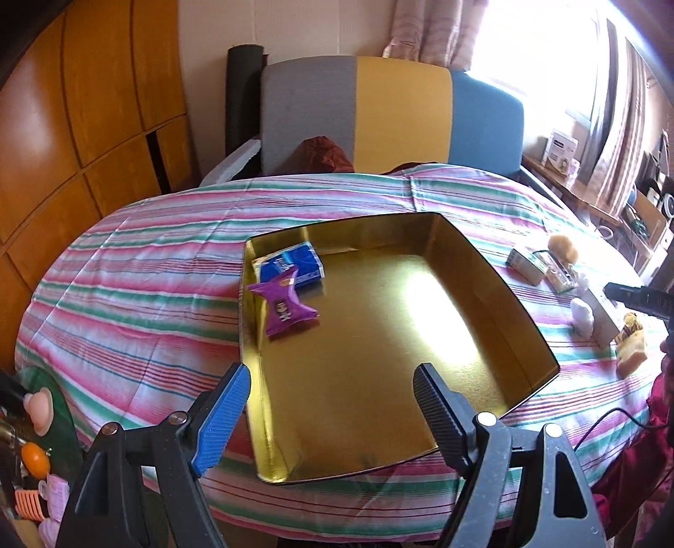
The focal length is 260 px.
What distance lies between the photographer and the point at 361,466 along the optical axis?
0.598 feet

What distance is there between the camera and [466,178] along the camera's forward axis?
50.8cm

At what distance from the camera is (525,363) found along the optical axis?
0.22 meters

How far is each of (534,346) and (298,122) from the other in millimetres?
1040

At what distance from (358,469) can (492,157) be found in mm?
1183

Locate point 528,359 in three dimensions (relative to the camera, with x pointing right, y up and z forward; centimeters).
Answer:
(21.3, -7.0, 21.4)

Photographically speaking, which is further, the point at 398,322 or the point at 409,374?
the point at 398,322

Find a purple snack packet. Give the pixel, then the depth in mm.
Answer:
(284, 306), 260 mm

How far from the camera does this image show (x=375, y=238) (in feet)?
1.19

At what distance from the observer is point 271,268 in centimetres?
29.8

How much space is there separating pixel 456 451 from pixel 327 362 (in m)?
0.19

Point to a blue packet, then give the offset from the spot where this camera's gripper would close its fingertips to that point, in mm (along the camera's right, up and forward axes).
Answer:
[297, 260], offset (-40, 74, 171)

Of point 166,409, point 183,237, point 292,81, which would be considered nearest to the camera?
point 166,409

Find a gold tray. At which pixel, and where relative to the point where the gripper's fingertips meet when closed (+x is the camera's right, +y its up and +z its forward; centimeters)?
[485, 261], offset (18.5, 7.3, 13.9)

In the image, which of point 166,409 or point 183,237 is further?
point 183,237

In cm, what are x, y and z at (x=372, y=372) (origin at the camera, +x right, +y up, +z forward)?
(4.0, -7.6, 24.5)

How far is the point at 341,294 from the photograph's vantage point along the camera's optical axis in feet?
1.02

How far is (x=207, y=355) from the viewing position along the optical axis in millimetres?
258

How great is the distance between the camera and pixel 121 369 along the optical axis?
0.23 meters

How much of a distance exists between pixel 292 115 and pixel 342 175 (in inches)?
22.44
